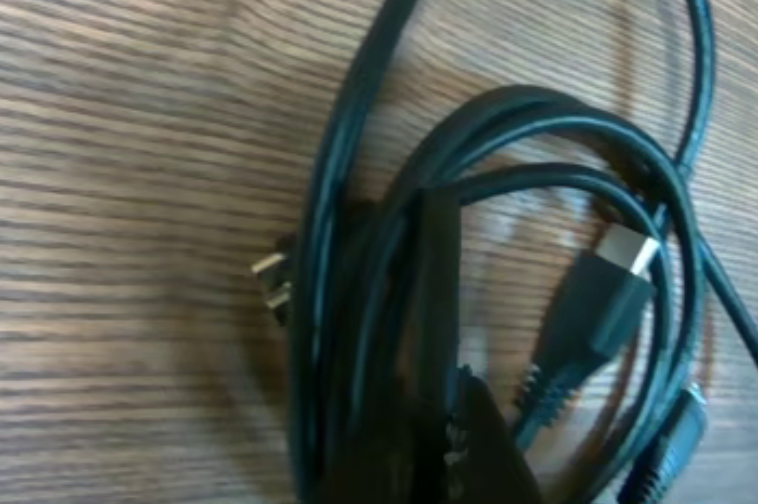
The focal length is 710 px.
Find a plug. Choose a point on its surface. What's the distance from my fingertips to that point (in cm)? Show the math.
Where the fingertips would meet: at (430, 412), depth ≈ 9.5 cm
Plug: at (605, 293), depth ≈ 17.8 cm
Forward = object depth - fingertip depth = 17.8 - 9.5 = 8.3 cm
Right of the fingertips ≈ 4.4 cm
Down from the fingertips ≈ -0.1 cm
Straight-line distance = sqrt(forward^2 + right^2 + down^2) = sqrt(8.3^2 + 4.4^2 + (-0.1)^2) = 9.4 cm
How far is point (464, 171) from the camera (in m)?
0.16
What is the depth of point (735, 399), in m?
0.23
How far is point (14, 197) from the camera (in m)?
0.11
